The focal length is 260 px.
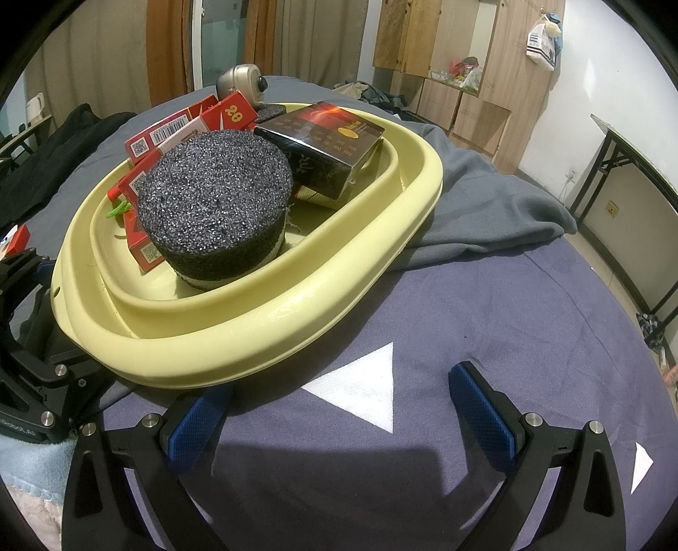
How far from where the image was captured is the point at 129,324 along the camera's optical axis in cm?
8.9

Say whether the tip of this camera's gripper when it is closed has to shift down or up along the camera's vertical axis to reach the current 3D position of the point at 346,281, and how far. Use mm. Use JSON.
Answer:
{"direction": "up", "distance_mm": 39}

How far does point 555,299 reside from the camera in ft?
0.479

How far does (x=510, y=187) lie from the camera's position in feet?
0.624

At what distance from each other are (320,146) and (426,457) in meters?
0.163

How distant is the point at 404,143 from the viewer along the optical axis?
175 millimetres

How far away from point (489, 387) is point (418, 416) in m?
0.036

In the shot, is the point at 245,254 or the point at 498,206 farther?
the point at 498,206

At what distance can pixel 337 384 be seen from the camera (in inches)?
4.49

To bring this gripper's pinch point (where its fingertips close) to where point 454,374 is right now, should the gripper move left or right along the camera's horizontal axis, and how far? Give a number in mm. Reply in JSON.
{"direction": "right", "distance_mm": 52}

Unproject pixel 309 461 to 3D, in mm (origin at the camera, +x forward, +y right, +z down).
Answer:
(92, -13, 72)

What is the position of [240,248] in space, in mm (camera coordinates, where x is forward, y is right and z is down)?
(96, -38, -15)

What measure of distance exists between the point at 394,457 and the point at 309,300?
0.255 feet

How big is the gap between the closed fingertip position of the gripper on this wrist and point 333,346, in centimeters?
0.9

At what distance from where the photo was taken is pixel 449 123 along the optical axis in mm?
1406

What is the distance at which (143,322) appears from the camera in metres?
0.086

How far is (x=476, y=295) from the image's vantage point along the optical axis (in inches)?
5.81

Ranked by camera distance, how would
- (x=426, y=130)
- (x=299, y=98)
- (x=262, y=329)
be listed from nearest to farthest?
(x=262, y=329)
(x=426, y=130)
(x=299, y=98)

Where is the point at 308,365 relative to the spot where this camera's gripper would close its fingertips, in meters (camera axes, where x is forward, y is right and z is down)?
(-0.010, -0.016, 0.000)

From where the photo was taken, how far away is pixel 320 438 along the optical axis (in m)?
0.098

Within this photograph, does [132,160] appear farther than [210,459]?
Yes

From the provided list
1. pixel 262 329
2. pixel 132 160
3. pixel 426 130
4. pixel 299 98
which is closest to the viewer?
pixel 262 329

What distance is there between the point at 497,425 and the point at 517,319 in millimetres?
94

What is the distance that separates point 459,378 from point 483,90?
1.423 meters

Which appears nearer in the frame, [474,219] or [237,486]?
[237,486]

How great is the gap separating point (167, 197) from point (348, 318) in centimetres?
10.4

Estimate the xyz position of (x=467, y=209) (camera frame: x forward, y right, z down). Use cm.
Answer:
(17.9, 9.8, -6.0)
